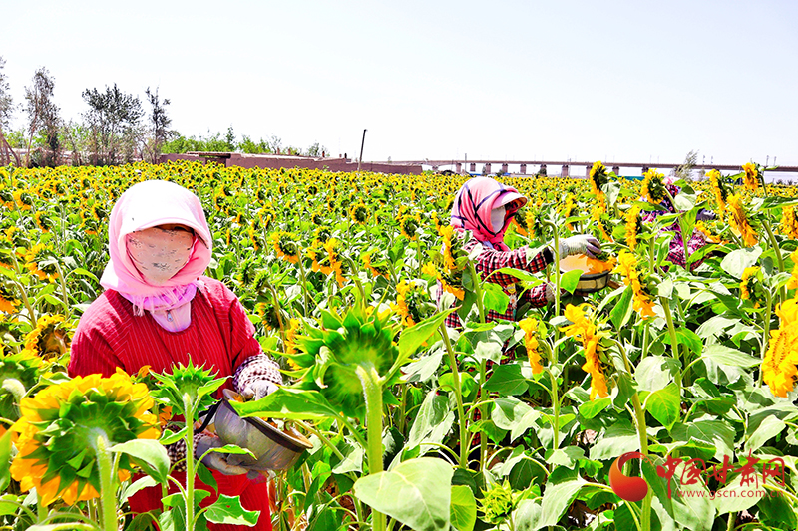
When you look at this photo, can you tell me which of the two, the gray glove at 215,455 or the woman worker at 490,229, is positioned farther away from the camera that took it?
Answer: the woman worker
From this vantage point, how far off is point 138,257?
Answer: 1.93 m
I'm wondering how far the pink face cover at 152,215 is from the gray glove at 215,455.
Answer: 0.70 m
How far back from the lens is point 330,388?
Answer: 0.98 m
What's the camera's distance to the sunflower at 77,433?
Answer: 0.98 m
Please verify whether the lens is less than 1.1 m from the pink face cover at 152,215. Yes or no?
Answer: no
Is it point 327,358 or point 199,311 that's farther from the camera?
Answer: point 199,311
